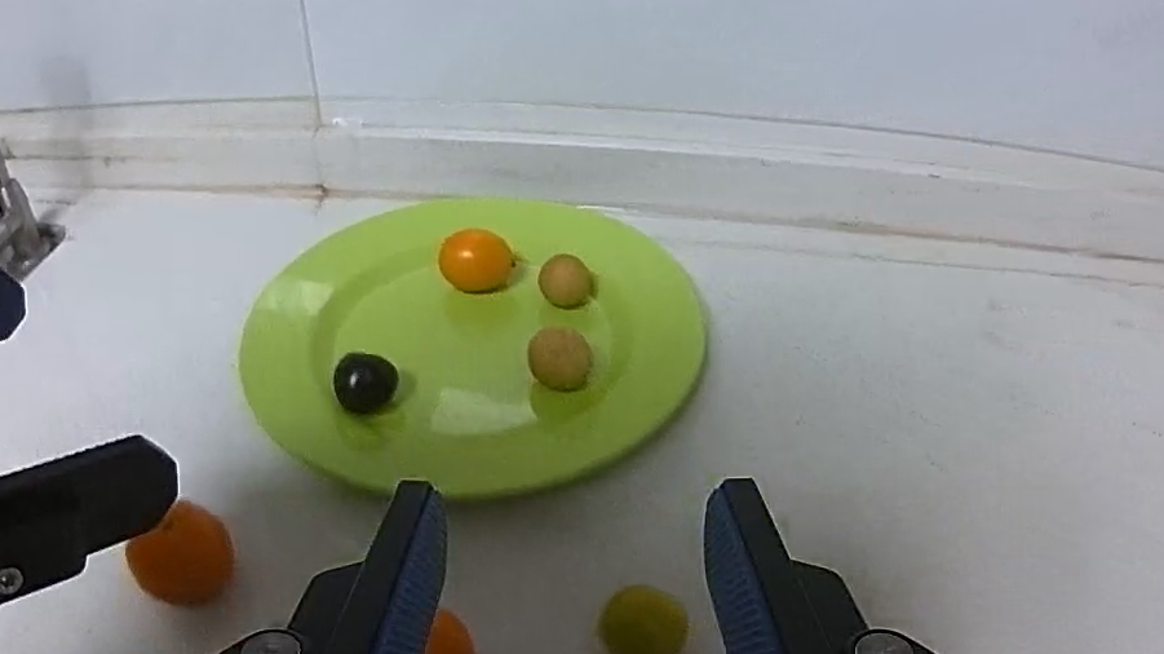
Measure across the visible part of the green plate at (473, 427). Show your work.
Physical span ≈ 21.8 cm
Opposite edges: (240, 348), (704, 348)
Apparent span = 704 − 240 = 464 px
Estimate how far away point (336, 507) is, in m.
0.30
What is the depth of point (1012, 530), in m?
0.29
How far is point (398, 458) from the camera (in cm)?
31.2
